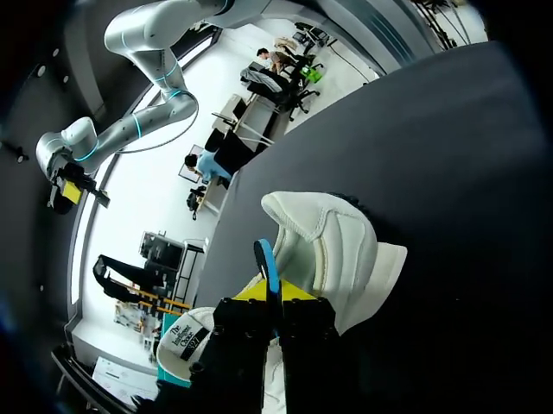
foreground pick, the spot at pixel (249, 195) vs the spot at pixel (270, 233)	the spot at pixel (270, 233)
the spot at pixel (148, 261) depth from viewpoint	203.6 cm
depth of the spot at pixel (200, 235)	276.9 cm
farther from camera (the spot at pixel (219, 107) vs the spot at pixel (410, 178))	the spot at pixel (219, 107)
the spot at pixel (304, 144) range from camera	38.0 cm
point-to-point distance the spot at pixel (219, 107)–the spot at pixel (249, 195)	331.1 cm
